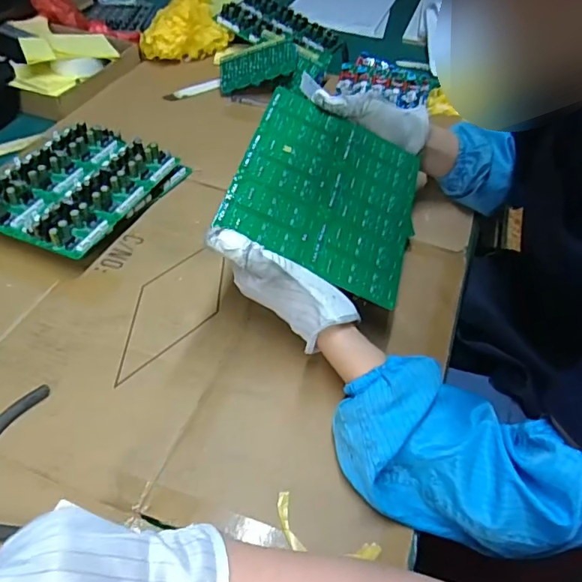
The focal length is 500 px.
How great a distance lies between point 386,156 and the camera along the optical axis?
1.769 ft

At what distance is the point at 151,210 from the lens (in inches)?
24.61

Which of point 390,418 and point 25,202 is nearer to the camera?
point 390,418

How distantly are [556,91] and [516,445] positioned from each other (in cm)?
28.2

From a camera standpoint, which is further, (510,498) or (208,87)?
(208,87)

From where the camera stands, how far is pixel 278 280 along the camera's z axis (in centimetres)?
41.6

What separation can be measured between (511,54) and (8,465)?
0.518 meters

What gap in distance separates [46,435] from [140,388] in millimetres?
84

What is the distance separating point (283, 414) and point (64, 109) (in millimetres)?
587

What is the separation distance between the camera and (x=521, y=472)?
355mm

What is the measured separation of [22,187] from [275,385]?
0.373 metres

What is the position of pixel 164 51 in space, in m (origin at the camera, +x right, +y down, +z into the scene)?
(-0.217, -0.411, 0.862)

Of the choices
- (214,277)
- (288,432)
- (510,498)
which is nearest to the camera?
(510,498)

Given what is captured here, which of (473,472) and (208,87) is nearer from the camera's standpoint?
(473,472)

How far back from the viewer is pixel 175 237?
59.1 cm

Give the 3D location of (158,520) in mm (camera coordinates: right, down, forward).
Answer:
(-99, 173, 378)

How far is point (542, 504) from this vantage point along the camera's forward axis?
34.3 centimetres

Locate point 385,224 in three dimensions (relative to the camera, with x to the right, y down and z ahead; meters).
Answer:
(0.093, -0.065, 0.492)

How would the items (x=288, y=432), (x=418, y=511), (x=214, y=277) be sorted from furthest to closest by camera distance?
1. (x=214, y=277)
2. (x=288, y=432)
3. (x=418, y=511)

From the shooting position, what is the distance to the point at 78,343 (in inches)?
19.24

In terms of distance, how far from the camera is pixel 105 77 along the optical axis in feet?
2.653

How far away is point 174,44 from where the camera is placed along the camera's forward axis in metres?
0.863

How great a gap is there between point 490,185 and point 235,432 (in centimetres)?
44.7
